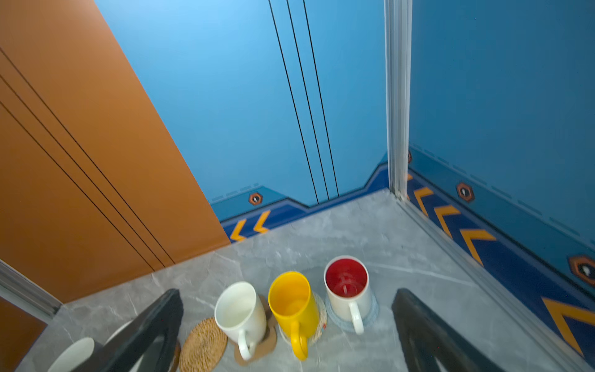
Between the red-inside cup located at (347, 286) and the yellow cup located at (291, 303), the distance is 12 cm.
The distance separating pixel (481, 138) and the pale-blue coaster located at (370, 317) is roughly 38 cm.
The distance from the camera to the red-inside cup located at (347, 286) is 45 cm.
The z-distance from the camera to the pale-blue coaster located at (370, 317) is 41 cm.
Pixel (94, 89) has a depth from the camera of 45 cm.
The camera's distance to pixel (385, 213) comes out to 61 cm.
The camera's distance to pixel (354, 78) comes out to 54 cm.
Looking through the camera, the yellow cup located at (291, 303) is about 45 cm away.
